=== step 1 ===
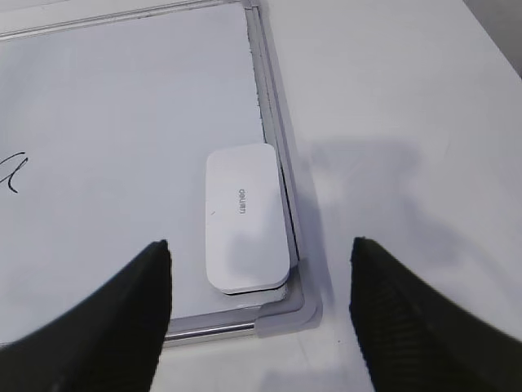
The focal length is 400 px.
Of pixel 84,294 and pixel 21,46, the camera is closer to pixel 84,294.
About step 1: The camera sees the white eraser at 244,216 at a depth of 29.2cm.
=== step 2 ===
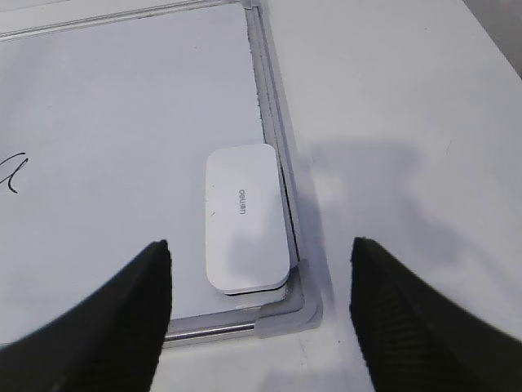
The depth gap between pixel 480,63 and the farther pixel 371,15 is 6.6cm.
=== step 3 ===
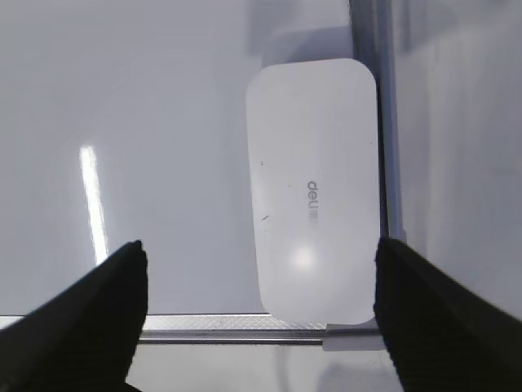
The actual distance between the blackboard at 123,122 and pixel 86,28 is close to 5.7cm.
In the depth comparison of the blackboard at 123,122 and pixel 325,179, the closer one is pixel 325,179.
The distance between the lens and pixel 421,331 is 9.2cm.
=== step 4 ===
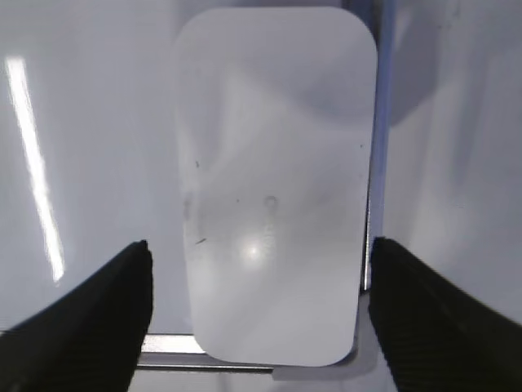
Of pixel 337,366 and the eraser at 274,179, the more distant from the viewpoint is pixel 337,366.
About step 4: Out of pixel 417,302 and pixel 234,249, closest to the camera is pixel 417,302.
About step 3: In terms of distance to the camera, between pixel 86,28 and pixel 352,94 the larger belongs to pixel 86,28.
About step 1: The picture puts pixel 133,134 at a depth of 39.9cm.
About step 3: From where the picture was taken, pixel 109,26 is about 23.3cm away.
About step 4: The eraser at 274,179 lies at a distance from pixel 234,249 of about 3.1cm.
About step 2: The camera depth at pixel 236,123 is 38.8cm.
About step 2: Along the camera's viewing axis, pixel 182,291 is 29.6cm out.
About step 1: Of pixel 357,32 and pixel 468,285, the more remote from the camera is pixel 357,32.
